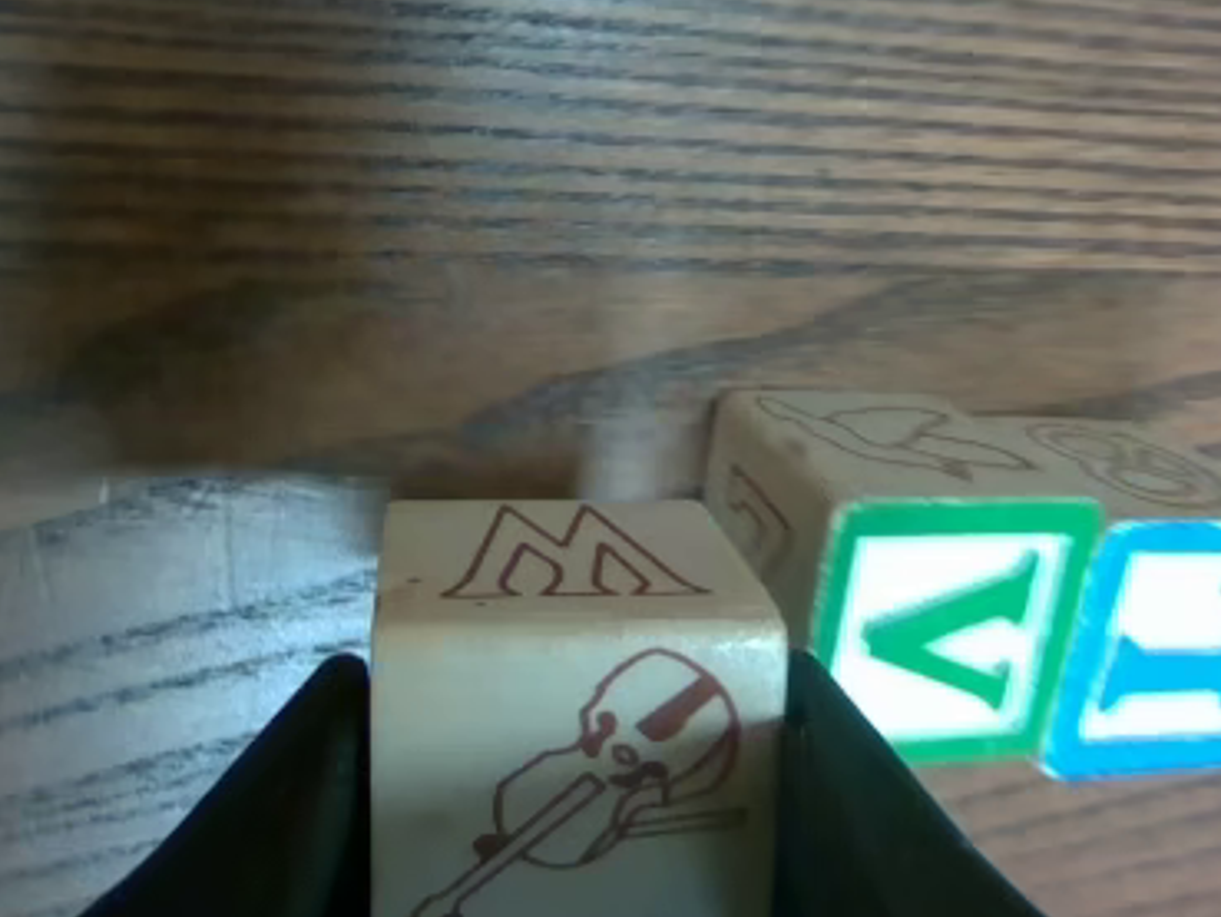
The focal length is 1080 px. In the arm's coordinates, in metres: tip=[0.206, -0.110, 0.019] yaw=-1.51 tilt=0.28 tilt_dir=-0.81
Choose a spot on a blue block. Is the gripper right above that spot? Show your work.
Blue block: at (1199, 607)
Where the gripper would land: (541, 714)
Gap right in the picture ≈ 0.070 m
Gap up in the picture ≈ 0.002 m
Picture right, in the arm's axes = (cos(yaw), sin(yaw)) = (cos(-1.51), sin(-1.51)) = (0.061, -0.998)
Picture up, in the arm's axes = (-sin(yaw), cos(yaw)) = (0.998, 0.061)
Move = gap right · picture right + gap up · picture up = 0.070 · (0.061, -0.998) + 0.002 · (0.998, 0.061) = (0.006, -0.070) m
New position = tip + move = (0.206, -0.110) + (0.006, -0.070) = (0.212, -0.180) m
Length of the move = √(0.006² + (-0.070)²) = 0.070 m
Lined up (within 0.02 m)? 0.070 ≥ 0.02, so no
